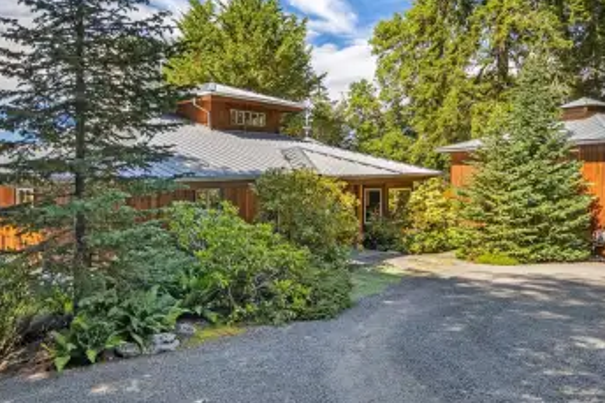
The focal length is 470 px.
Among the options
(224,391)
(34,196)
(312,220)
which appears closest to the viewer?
(224,391)

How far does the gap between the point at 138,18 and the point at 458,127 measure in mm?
17381

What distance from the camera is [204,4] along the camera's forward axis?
26.8 m

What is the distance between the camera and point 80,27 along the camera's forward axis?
6.08 meters

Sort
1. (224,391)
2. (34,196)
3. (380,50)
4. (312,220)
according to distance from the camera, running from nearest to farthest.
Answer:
1. (224,391)
2. (34,196)
3. (312,220)
4. (380,50)

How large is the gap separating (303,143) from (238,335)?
1361cm

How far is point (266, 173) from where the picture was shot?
1260 cm

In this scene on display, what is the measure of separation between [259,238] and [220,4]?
21388 mm

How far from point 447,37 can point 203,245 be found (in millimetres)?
17035

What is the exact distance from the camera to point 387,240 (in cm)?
1717

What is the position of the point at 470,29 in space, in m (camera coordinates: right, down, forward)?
(6.78, -7.29, 21.05)

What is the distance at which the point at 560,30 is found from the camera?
66.7 ft

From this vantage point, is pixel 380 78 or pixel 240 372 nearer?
pixel 240 372

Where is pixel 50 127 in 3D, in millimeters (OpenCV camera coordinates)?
(-3568, -1043, 6103)

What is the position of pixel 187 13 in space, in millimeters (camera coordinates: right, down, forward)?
(-6905, -11177, 26671)

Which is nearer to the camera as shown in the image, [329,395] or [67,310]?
[329,395]

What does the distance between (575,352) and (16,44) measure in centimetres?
865

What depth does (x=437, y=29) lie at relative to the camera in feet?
72.7

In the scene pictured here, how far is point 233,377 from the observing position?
5.76m

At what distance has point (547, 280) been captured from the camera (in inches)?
493

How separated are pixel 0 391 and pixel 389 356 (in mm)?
4934

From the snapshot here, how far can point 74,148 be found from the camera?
639 centimetres

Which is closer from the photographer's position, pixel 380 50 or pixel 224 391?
pixel 224 391
